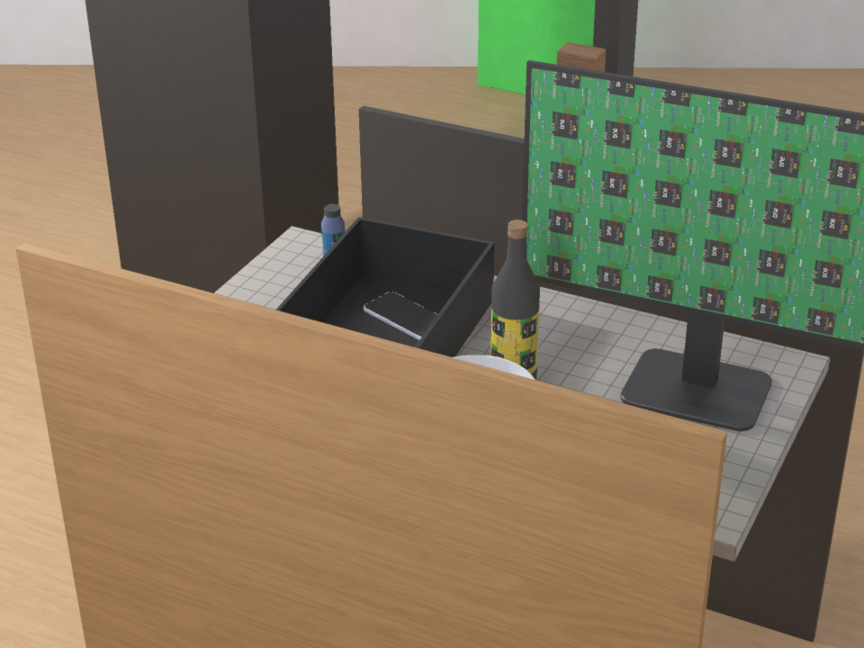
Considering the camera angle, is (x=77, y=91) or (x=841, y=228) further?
(x=77, y=91)

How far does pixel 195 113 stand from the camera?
371.2cm

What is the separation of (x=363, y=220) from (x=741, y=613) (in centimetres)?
129.5

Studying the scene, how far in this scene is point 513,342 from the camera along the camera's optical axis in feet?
8.055

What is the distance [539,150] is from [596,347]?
401 millimetres

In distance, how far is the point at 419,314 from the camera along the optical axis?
2.707 metres

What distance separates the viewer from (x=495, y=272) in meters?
3.217

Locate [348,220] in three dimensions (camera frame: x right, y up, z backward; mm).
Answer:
(-265, 328, -4920)

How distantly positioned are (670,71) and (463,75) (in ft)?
2.583

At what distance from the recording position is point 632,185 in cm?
237.5

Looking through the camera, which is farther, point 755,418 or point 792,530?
point 792,530

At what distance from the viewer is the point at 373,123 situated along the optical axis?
3169 mm

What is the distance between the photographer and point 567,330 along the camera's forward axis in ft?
8.795

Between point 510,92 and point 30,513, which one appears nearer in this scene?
point 30,513

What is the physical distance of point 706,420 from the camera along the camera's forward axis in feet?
8.015

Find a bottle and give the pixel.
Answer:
(516, 304)

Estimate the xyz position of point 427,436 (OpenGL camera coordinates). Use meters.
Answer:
(-0.005, -0.151, -2.084)

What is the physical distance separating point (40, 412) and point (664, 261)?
2.174m
